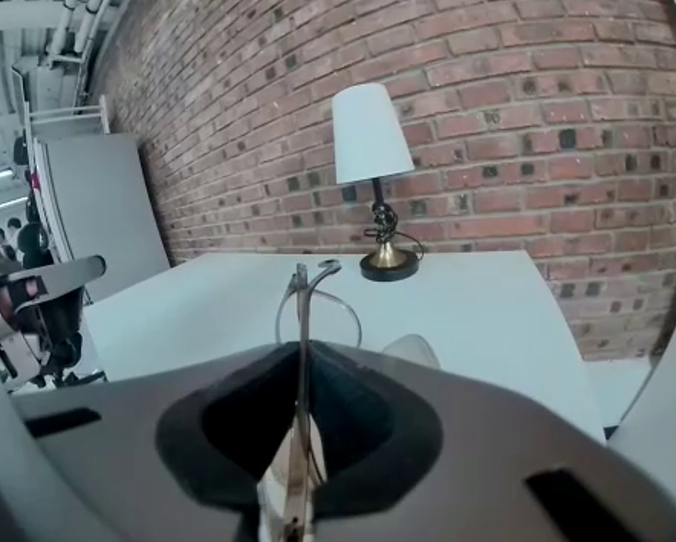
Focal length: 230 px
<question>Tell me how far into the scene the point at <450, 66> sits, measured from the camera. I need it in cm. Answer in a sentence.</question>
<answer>The depth of the point at <450, 66> is 35.7 centimeters.</answer>
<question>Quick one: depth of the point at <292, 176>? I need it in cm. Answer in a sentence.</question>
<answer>The distance between the camera and the point at <292, 176> comes out to 63.8 centimeters.</answer>
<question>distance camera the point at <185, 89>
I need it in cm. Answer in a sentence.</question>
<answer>The z-distance from the camera to the point at <185, 89> is 63.6 centimeters.</answer>
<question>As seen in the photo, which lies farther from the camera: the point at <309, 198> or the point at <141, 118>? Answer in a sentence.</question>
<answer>Comparing the point at <141, 118> and the point at <309, 198>, the more distant object is the point at <141, 118>.</answer>
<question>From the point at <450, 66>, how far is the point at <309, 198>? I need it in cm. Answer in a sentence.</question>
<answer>The 3D distance between the point at <450, 66> and the point at <309, 198> comes to 49.0 centimeters.</answer>
